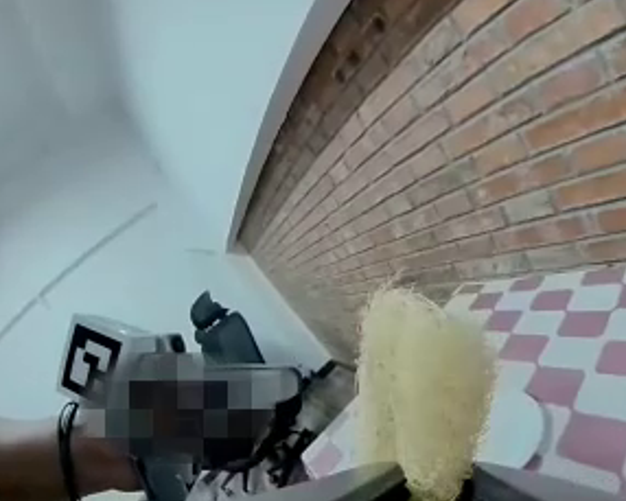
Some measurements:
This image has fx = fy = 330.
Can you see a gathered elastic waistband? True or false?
False

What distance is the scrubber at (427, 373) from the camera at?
It's 8.4 centimetres away.

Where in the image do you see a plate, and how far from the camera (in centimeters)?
(517, 432), 31.7 centimetres

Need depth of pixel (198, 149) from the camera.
Approximately 170.2 centimetres.

